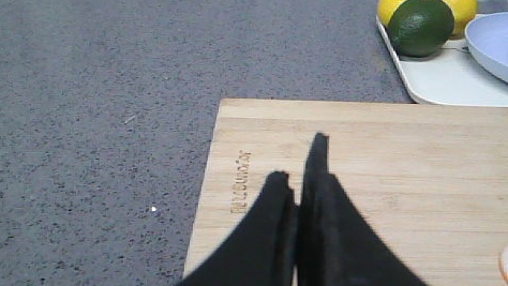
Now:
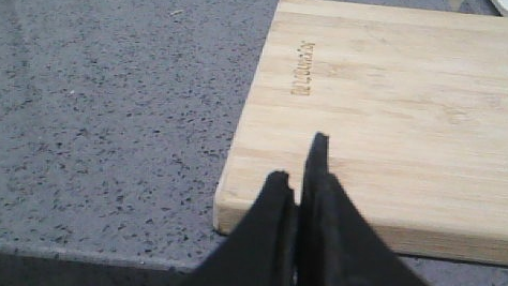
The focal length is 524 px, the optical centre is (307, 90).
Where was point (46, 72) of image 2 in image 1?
[21, 202]
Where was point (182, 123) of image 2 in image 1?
[142, 246]
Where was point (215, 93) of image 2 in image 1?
[168, 210]
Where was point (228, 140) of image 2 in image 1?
[181, 259]
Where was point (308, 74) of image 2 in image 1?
[244, 189]
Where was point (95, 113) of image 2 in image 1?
[69, 243]
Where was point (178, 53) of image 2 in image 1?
[134, 167]
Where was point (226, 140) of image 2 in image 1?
[180, 259]
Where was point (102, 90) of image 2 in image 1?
[72, 217]
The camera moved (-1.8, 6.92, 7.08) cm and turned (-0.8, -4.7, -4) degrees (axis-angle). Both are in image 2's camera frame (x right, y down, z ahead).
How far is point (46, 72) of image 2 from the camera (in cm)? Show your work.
In image 1: (21, 202)
Lens distortion: small
Without the rotation = (21, 202) rotated by (0.8, 4.7, 4) degrees = (69, 172)
Disparity in y = 172 - 72 = 100 px
Pixels from centre = 172 - 90 = 82 px
Depth = (focal length × move down - pixels from centre × move ahead) / disparity = (524 × 6.92 - 82 × 7.08) / 100 = (3626.08 - 580.56) / 100 = 3045.52 / 100 = 30.5 cm
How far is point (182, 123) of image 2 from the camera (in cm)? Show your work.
In image 1: (142, 246)
Lens distortion: small
Without the rotation = (142, 246) rotated by (0.8, 4.7, 4) degrees = (179, 225)
Disparity in y = 225 - 123 = 102 px
Pixels from centre = 225 - 90 = 135 px
Depth = (focal length × move down - pixels from centre × move ahead) / disparity = (524 × 6.92 - 135 × 7.08) / 102 = (3626.08 - 955.8) / 102 = 2670.28 / 102 = 26.2 cm
